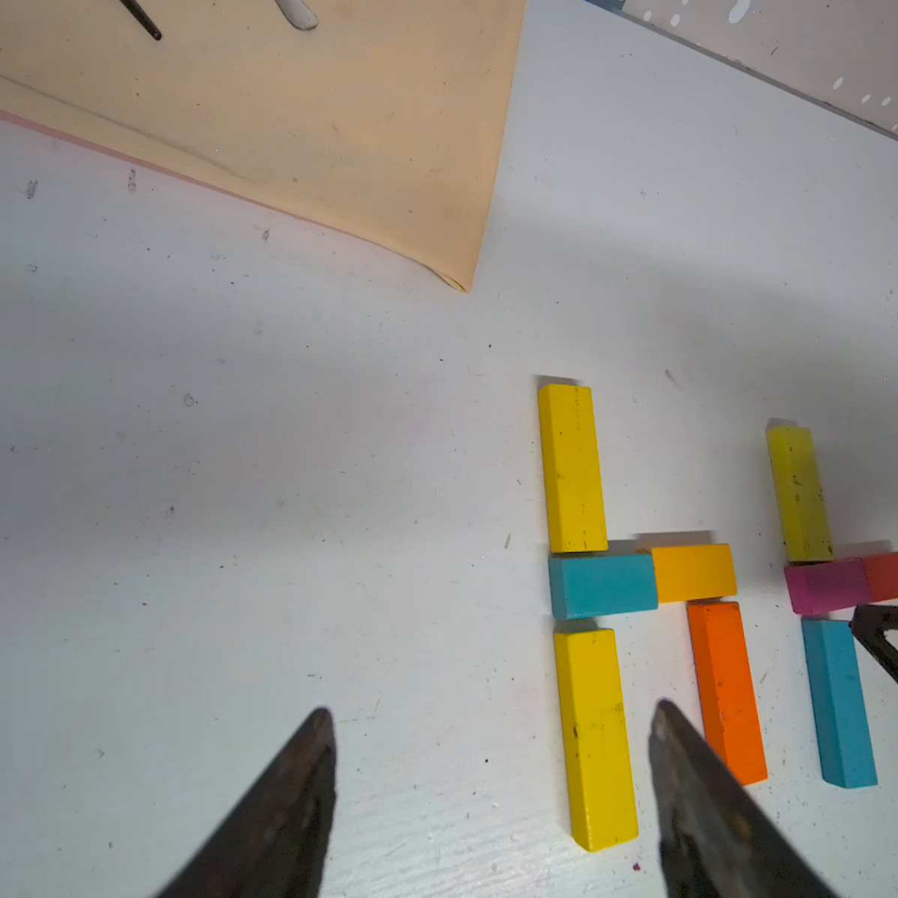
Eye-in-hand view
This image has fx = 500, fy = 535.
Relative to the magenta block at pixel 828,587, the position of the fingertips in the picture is lower.
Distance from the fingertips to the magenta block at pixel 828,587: 13.1 inches.
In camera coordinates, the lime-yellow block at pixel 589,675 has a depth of 10.1 inches.
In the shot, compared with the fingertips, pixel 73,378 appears higher.
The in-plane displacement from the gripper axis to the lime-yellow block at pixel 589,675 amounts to 2.0 inches to the right and 5.0 inches down.
